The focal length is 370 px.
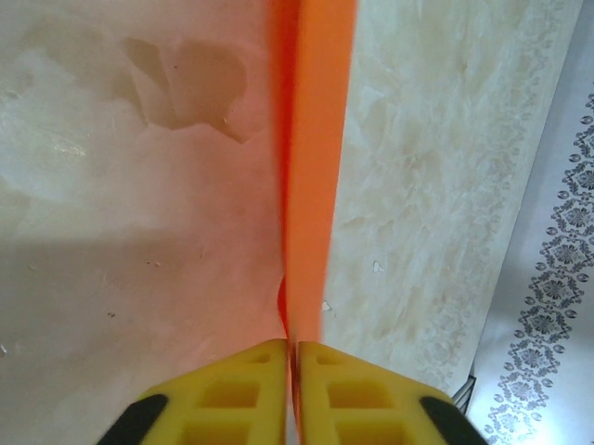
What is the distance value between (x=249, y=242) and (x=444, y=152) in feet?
0.617

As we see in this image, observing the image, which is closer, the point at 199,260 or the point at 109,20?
the point at 109,20

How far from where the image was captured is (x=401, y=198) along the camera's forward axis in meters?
0.231

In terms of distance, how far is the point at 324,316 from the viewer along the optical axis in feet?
0.642

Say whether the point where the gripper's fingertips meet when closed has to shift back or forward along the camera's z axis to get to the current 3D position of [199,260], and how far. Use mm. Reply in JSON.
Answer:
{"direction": "forward", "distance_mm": 30}

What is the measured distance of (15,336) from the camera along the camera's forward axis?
0.088m

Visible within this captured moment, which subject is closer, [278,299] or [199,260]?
[199,260]

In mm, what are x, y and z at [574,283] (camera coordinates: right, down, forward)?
(439, 89, 560)

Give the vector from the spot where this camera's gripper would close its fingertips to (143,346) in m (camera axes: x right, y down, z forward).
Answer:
(-0.048, 0.004, 0.022)

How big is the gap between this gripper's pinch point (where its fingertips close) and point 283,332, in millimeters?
78

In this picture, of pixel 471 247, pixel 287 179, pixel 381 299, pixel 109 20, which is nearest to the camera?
pixel 109 20

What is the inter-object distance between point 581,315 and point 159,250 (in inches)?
26.36

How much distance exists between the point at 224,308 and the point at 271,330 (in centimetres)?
3.4

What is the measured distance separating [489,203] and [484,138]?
102 millimetres

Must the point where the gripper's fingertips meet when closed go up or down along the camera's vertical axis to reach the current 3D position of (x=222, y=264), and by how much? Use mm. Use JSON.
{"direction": "up", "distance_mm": 20}

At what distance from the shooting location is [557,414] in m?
0.570

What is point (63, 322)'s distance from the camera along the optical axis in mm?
95

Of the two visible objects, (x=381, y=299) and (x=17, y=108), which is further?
(x=381, y=299)

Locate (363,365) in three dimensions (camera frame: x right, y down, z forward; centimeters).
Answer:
(1.5, 2.9, 7.7)

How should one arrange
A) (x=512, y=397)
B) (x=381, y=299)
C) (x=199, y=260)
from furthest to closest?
(x=512, y=397) → (x=381, y=299) → (x=199, y=260)

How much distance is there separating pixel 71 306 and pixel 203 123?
63mm

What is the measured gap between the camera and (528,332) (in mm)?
597

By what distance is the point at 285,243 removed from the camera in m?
0.156

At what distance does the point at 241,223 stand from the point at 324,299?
0.255 feet

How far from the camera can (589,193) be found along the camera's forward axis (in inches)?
21.68

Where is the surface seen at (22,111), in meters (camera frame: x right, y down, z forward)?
(-0.058, -0.025, 0.078)

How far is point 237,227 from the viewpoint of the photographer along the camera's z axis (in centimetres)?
13.3
